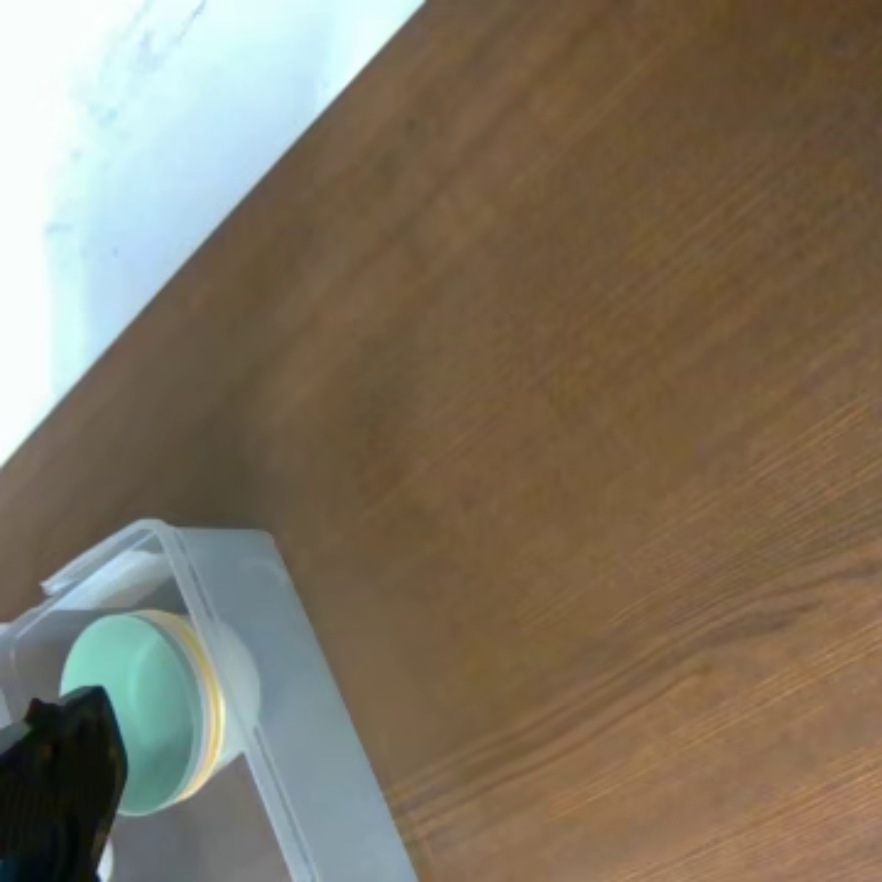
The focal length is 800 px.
### In a straight line, how far is the container at pixel (282, 819) from the fingertips? [inches]
14.6

